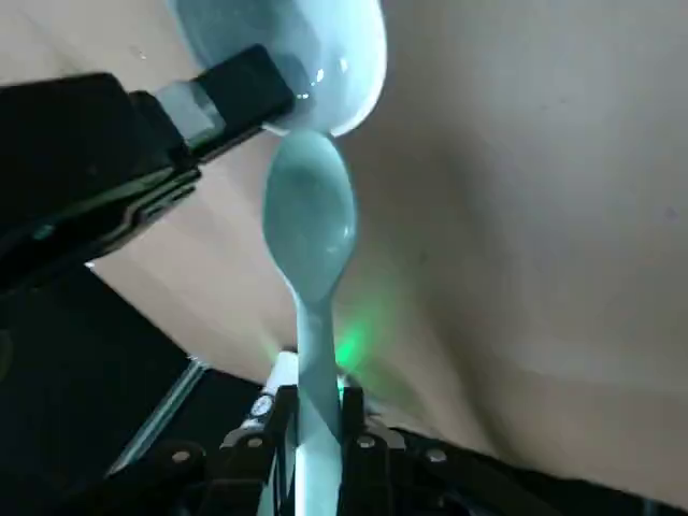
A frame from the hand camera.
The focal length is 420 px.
Out of the point at (170, 161) and the small pale spoon at pixel (313, 224), closest to the camera is the small pale spoon at pixel (313, 224).
Of the point at (664, 43) and the point at (591, 411), the one nearer the lens is the point at (664, 43).
Out of the point at (636, 307) and the point at (67, 319), the one further from the camera is the point at (67, 319).
The point at (673, 329) appears at a camera distance of 332 mm.
The z-distance from the camera to the point at (271, 187) is 142 mm.
